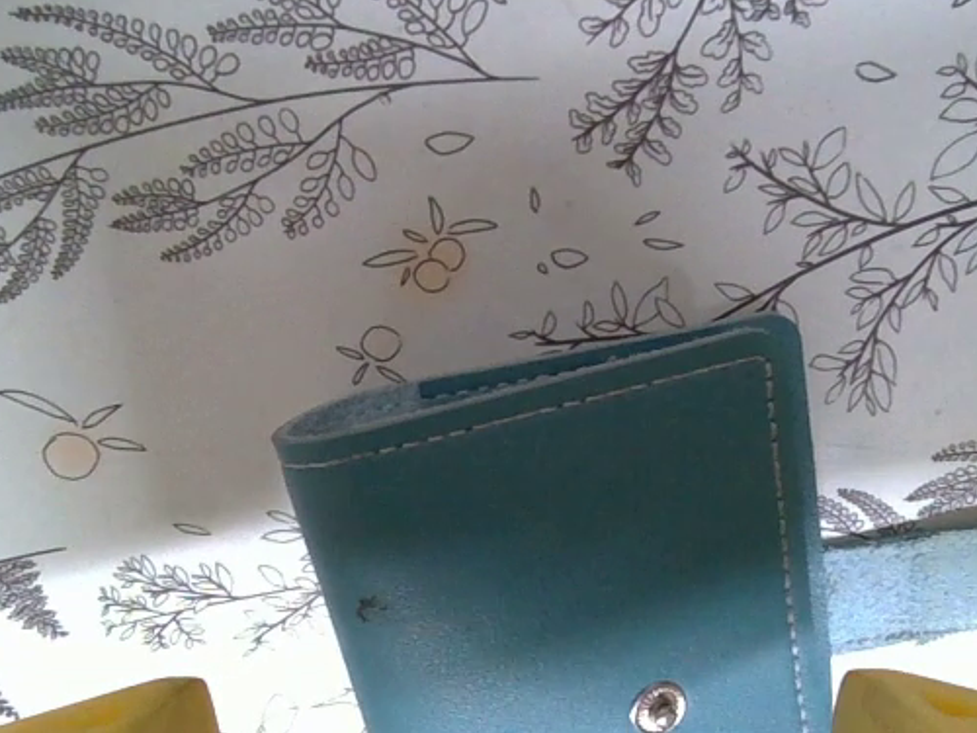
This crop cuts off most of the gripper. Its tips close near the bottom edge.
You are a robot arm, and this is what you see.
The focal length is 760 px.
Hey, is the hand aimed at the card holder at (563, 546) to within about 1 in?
Yes
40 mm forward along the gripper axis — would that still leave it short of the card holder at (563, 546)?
No
